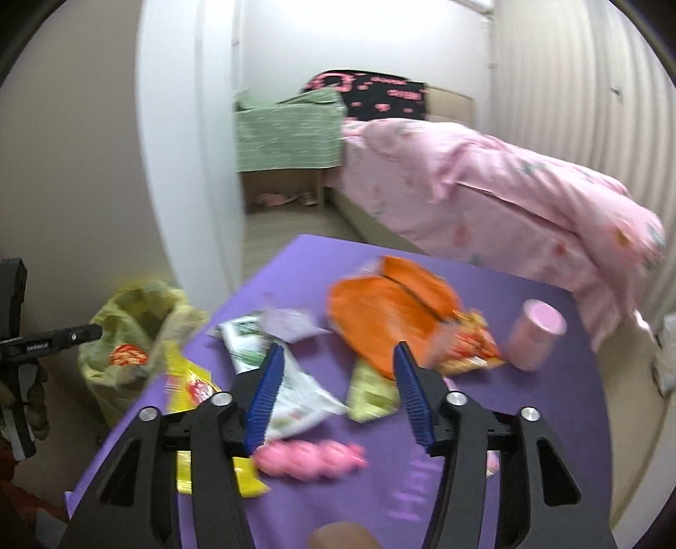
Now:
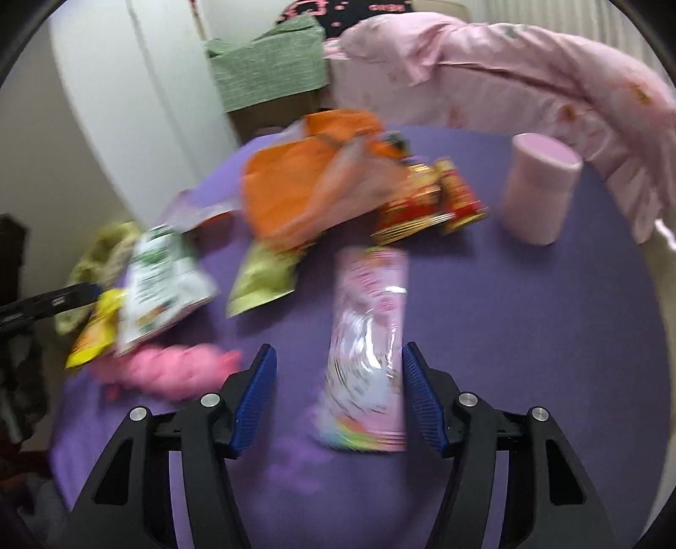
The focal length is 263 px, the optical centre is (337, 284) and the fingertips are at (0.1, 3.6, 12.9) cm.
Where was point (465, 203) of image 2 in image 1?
[492, 353]
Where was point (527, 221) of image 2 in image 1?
[524, 357]
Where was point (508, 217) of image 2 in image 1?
[512, 354]
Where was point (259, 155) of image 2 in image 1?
[346, 283]
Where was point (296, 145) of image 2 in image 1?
[377, 281]
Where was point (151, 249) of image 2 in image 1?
[250, 349]
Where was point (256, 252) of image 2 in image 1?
[363, 375]
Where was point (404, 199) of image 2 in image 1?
[456, 345]
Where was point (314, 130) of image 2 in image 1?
[390, 272]
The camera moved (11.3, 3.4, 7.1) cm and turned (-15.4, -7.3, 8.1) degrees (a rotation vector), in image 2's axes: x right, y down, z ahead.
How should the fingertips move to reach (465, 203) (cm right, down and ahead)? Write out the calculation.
Match in image 1: (492, 353)
Lens distortion: too large to triangulate
Depth by eye ~ 14.6 cm
Right of the camera ~ 8.1 cm
Down from the camera ~ -5.1 cm
Offset = (right, down, depth) - fingertips = (8.1, -5.1, 14.6) - (0.1, 3.6, 12.9) = (8.0, -8.7, 1.7) cm
Between the fingers? no
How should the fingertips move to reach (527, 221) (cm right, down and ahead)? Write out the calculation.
Match in image 1: (524, 357)
Lens distortion: too large to triangulate
Depth by eye ~ 14.0 cm
Right of the camera ~ 12.9 cm
Down from the camera ~ -4.3 cm
Offset = (right, down, depth) - fingertips = (12.9, -4.3, 14.0) - (0.1, 3.6, 12.9) = (12.8, -7.9, 1.1) cm
Between the fingers? no
